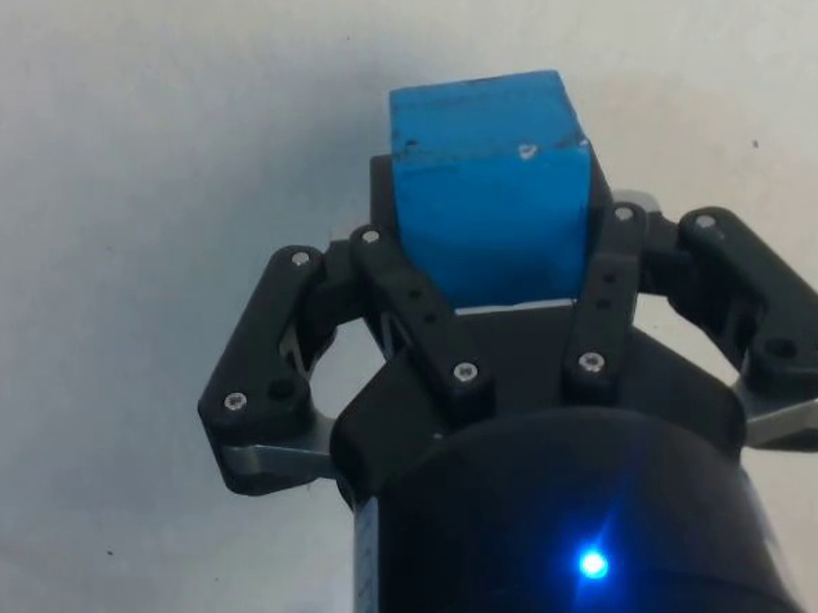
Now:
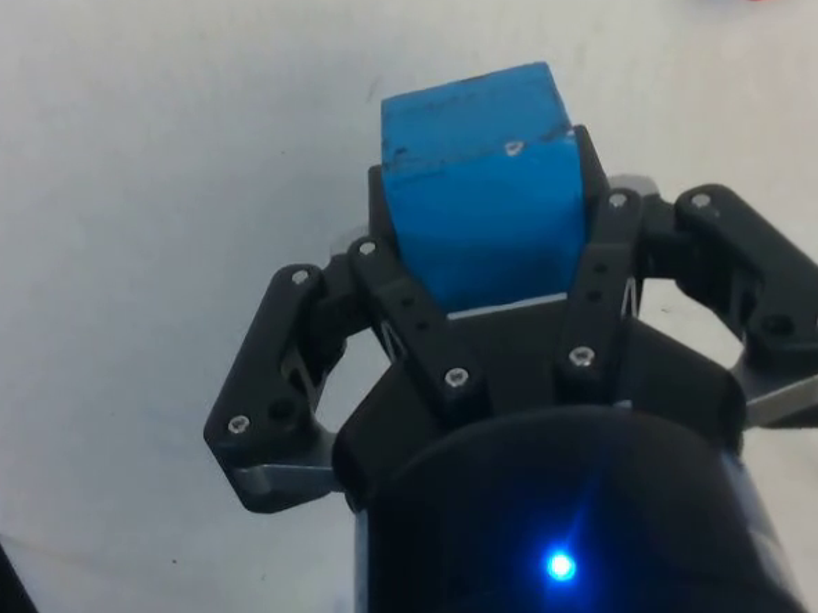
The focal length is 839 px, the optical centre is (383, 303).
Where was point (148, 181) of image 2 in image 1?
[161, 57]
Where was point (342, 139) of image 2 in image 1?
[429, 32]
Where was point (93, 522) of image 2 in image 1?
[15, 497]
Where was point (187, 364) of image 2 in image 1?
[170, 309]
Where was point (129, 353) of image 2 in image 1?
[97, 287]
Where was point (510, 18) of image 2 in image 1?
out of view
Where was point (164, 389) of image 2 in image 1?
[134, 338]
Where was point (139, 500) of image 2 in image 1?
[78, 474]
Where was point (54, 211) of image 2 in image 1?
[25, 82]
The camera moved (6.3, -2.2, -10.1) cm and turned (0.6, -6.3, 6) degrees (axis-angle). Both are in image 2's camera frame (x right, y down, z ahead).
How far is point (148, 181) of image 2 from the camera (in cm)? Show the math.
Same point in image 1: (161, 57)
Lens distortion: small
Corrected for the turn = (161, 57) rotated by (-0.6, 6.3, -6) degrees = (234, 91)
Disparity in y = 91 - 181 = -90 px
Pixels from centre = 91 - 303 = -212 px
Depth = (focal length · move down - pixels from centre · move ahead) / disparity = (839 · (-2.2) - (-212) · (-10.1)) / (-90) = (-1845.8 - 2141.2) / (-90) = -3987 / (-90) = 44.3 cm
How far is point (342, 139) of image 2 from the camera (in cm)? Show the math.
Same point in image 1: (429, 32)
Lens distortion: small
Corrected for the turn = (429, 32) rotated by (-0.6, 6.3, -6) degrees = (493, 31)
Disparity in x = 493 - 342 = 151 px
Pixels from centre = 493 - 383 = 110 px
Depth = (focal length · move right - pixels from centre · move ahead) / disparity = (839 · 6.3 - 110 · (-10.1)) / 151 = (5285.7 - (-1111)) / 151 = 6396.7 / 151 = 42.4 cm
